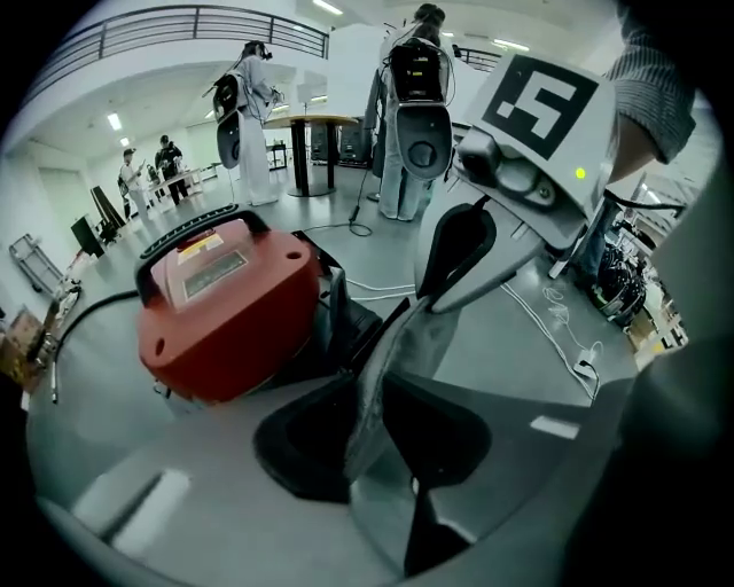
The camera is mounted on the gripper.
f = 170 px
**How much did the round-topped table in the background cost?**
Can't tell from the photo.

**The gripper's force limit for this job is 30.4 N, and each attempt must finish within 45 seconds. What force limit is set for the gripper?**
30.4 N

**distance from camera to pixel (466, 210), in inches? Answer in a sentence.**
Pixel (466, 210) has a depth from the camera of 4.7 inches.

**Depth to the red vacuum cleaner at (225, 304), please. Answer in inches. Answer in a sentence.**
The red vacuum cleaner at (225, 304) is at a depth of 4.0 inches.

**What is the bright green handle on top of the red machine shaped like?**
The handle on the red machine is black, not bright green, and it is a long bar shape.

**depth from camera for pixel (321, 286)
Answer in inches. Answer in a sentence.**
The camera sees pixel (321, 286) at a depth of 6.8 inches.

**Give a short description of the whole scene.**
This is a wide fisheye view of a bright indoor room with several people standing in it, some wearing backpack-like gear. A machine sits on the floor in the foreground near a hand-held device with a square black-and-white marker. Cables run across the floor, and a railed upper level is visible at the top.

